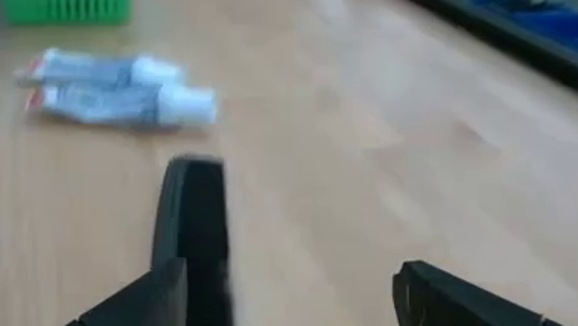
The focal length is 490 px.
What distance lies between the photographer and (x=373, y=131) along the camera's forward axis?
11.46 inches

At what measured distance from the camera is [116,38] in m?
0.364

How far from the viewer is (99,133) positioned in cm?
25.4

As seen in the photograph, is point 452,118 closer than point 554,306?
No

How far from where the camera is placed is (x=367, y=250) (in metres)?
0.205

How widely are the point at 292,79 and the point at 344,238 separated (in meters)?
0.158

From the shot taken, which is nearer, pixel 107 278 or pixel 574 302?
pixel 107 278

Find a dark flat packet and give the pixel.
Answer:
[193, 274]

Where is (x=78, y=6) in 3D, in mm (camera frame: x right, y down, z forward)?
(-162, -120, 375)

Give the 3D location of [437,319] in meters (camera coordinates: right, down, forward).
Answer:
(0.026, 0.028, 0.089)

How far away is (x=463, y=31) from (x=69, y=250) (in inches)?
15.85

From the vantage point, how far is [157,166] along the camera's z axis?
9.27 inches

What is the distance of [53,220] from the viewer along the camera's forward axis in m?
0.194

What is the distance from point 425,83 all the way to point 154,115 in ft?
0.653

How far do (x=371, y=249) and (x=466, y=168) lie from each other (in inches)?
3.66

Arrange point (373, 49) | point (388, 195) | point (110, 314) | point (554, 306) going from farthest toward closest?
point (373, 49), point (388, 195), point (554, 306), point (110, 314)

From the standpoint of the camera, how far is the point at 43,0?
1.188 ft

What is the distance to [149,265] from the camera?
18.1 cm
